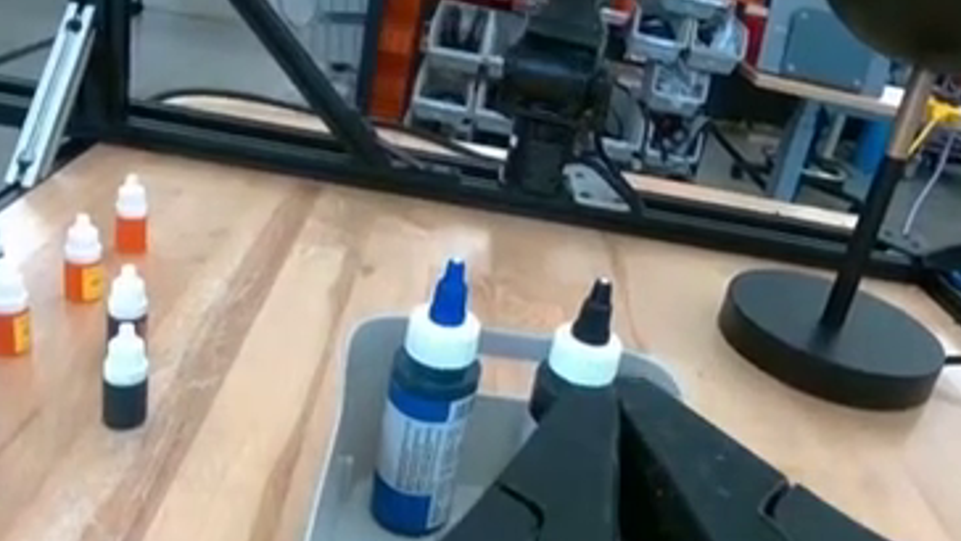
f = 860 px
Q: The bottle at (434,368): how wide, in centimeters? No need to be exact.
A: 3
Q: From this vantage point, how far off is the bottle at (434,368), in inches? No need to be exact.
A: 13
